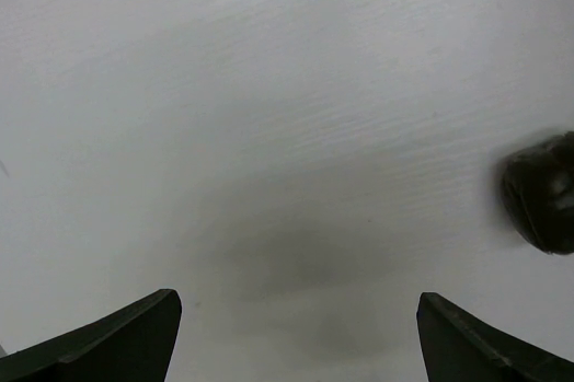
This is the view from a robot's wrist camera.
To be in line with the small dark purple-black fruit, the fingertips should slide 0.121 m to the right.
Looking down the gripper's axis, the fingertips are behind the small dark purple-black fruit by 0.066 m.
